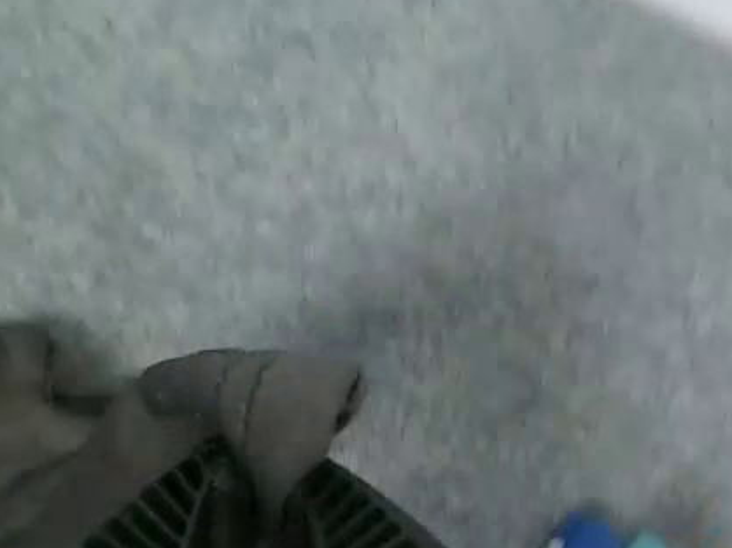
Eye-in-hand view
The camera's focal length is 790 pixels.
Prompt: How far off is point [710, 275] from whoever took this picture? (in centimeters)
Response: ~38.1 centimeters.

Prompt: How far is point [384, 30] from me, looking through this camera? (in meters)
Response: ~0.353 meters.

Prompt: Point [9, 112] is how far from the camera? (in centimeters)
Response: ~30.0 centimeters.

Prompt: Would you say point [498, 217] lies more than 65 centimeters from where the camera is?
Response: Nope.

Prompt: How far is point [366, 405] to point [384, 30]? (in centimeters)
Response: ~16.2 centimeters.

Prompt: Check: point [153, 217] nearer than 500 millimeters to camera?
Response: Yep.

